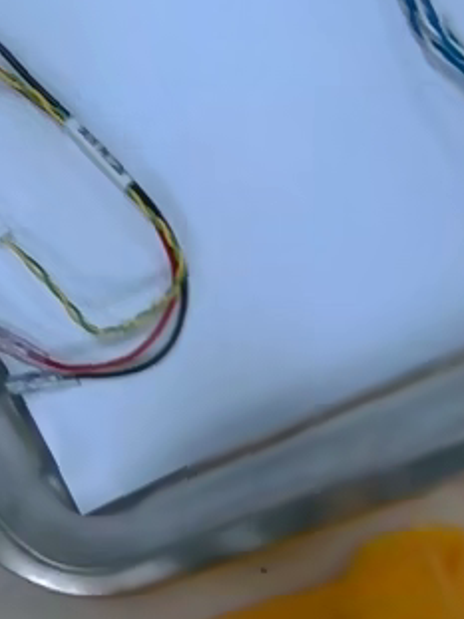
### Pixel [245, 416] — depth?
23.0 centimeters

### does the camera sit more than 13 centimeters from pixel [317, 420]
Yes

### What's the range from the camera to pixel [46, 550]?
22.1 centimeters

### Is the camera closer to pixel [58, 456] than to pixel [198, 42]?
No

